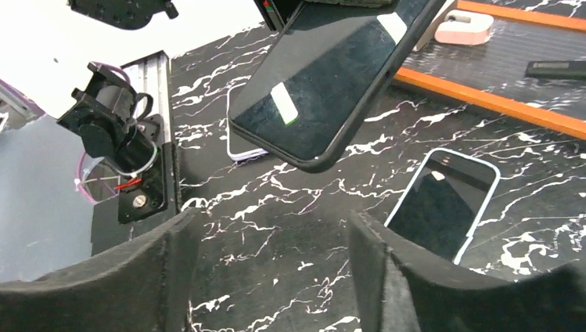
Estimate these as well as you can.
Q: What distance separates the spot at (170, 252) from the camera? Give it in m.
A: ~0.11 meters
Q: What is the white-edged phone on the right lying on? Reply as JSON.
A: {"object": "white-edged phone", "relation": "on", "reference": "black marbled surface"}
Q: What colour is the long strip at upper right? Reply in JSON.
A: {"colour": "orange"}
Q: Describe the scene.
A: A black phone-like device is held up at the top of the view, above a black surface with white marble veins. A white-edged phone with a dark screen lies on the surface to the right, near a long orange strip. At the left is a black robotic mechanism with wires, and blurry dark gripper fingers show at the bottom.
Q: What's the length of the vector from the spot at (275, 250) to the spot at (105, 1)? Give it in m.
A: ~0.28 meters
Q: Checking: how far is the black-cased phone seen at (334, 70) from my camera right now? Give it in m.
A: ~0.18 meters
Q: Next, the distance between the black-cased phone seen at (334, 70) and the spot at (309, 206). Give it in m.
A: ~0.24 meters
